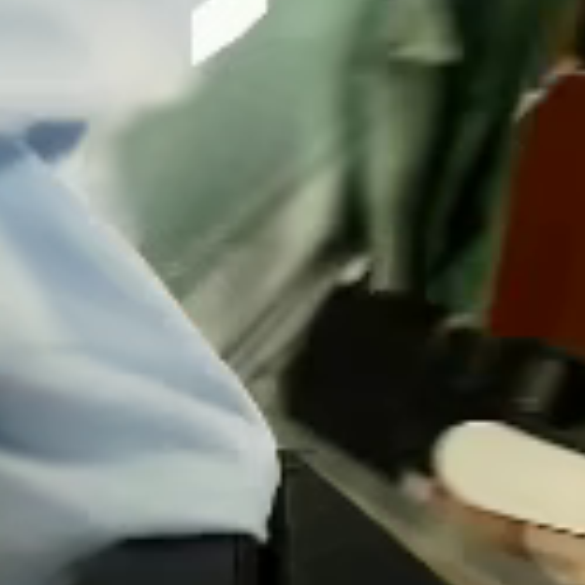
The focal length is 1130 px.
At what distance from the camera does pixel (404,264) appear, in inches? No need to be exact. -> About 26 in.
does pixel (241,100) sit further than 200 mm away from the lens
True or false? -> True
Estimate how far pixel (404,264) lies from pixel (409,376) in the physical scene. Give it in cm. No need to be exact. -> Roughly 11 cm.
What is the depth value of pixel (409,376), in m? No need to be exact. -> Pixel (409,376) sits about 0.57 m away.
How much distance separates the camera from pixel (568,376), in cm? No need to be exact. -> 56 cm, roughly.
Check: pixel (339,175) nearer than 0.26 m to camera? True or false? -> False
